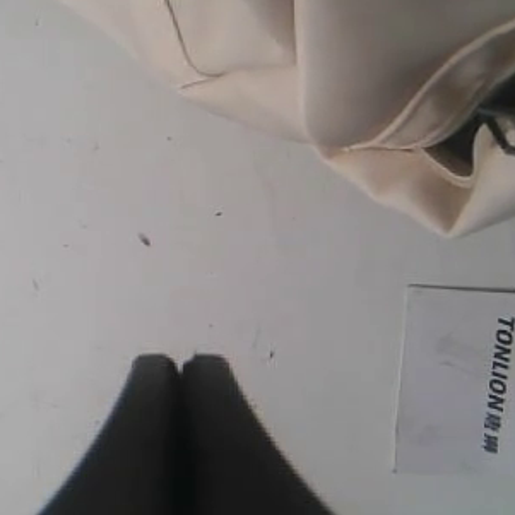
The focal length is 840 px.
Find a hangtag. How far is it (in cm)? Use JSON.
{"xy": [490, 358], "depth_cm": 29.5}
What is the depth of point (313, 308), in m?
0.29
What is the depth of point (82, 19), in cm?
27.9
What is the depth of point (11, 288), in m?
0.29
